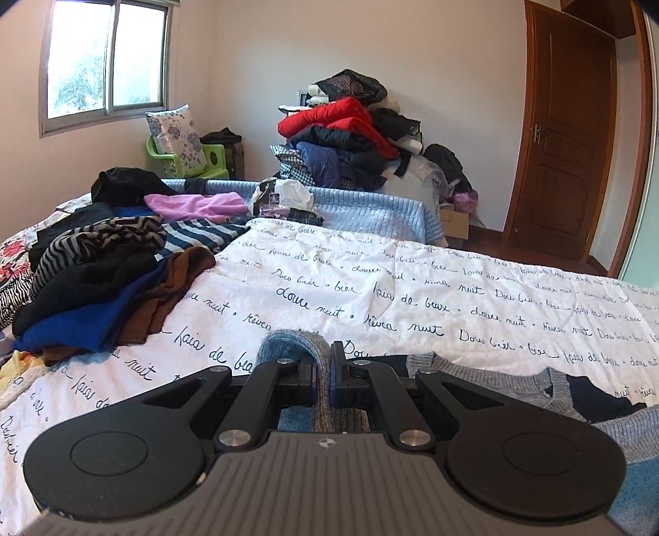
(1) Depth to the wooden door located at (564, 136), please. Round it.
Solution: 1.6 m
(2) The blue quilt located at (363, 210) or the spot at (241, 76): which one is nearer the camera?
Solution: the blue quilt located at (363, 210)
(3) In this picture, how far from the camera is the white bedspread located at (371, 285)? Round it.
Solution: 0.4 m
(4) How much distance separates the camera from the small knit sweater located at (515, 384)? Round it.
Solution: 0.3 m
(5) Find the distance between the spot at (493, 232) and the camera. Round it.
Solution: 2.2 m
